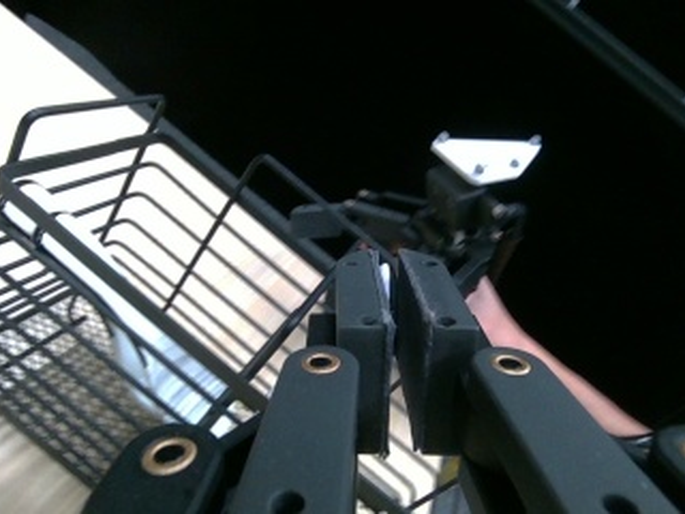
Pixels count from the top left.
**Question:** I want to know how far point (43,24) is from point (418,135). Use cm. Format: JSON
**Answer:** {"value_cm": 116.6}

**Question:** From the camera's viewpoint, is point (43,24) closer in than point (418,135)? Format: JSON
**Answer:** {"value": false}

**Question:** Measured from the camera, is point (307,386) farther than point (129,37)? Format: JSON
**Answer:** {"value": false}

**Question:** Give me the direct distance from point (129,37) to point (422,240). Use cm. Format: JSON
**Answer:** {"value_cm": 132.8}

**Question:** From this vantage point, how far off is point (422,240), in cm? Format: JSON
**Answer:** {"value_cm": 31.9}

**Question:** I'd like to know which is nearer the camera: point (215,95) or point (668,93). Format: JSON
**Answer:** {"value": "point (668,93)"}

